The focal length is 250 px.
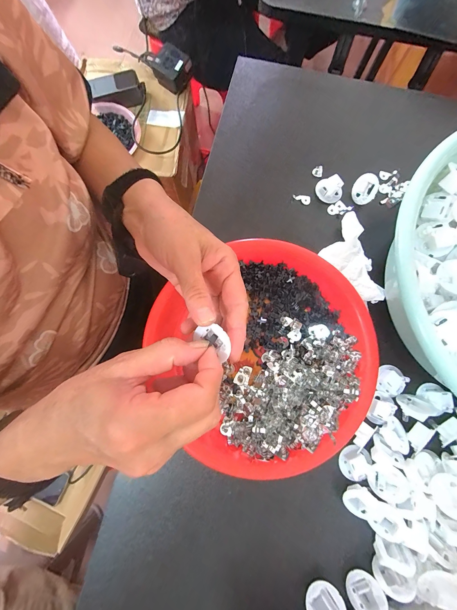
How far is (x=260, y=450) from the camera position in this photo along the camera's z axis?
9.41 inches

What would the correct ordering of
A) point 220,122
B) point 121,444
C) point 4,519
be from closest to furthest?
point 121,444 < point 220,122 < point 4,519

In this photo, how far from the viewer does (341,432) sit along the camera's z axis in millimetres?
238

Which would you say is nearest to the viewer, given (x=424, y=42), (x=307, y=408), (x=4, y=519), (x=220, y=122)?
(x=307, y=408)

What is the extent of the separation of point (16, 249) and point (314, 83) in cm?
40.9

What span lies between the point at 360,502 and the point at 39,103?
0.46 m

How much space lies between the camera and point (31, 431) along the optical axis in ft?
0.51

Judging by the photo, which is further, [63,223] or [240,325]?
[63,223]

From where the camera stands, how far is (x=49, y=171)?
207 millimetres

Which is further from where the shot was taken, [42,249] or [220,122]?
[220,122]

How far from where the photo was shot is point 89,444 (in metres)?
0.14

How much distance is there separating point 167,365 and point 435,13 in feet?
1.89

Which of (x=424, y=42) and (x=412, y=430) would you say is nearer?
(x=412, y=430)

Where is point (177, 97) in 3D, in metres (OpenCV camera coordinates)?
(-0.132, -0.539, 0.647)

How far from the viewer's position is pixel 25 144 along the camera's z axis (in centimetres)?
19.3

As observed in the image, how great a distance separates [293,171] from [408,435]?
332mm

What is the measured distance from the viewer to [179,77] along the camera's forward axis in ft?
2.01

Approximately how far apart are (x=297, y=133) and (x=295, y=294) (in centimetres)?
22.2

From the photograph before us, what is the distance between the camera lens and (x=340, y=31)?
15.35 inches

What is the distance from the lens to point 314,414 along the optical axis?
0.24 meters

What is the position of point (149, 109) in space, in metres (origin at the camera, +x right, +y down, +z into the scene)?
(-0.207, -0.511, 0.651)

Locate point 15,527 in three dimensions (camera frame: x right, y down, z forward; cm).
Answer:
(-46.8, 48.9, 54.7)

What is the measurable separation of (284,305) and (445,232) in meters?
0.15
